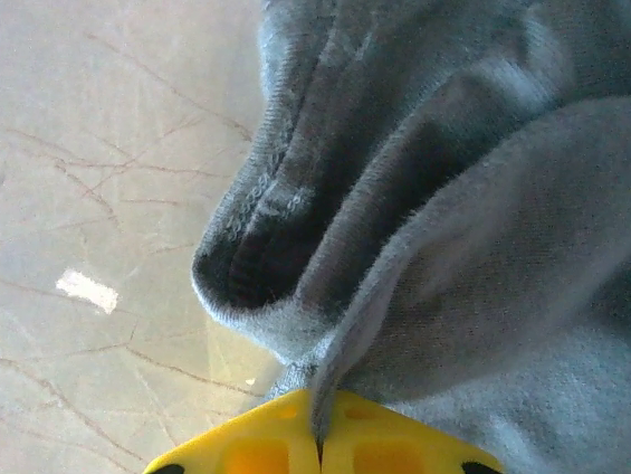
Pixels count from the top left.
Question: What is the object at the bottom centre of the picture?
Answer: It is a yellow gripper with two jaws.

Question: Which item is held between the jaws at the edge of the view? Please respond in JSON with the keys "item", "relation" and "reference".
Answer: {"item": "grey fabric", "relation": "between", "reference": "gripper jaws"}

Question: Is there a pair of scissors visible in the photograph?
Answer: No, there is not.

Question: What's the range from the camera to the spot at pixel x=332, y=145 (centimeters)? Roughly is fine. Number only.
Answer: 8

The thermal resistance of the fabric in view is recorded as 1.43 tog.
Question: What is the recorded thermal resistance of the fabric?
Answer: The recorded thermal resistance of the fabric is 1.43 tog.

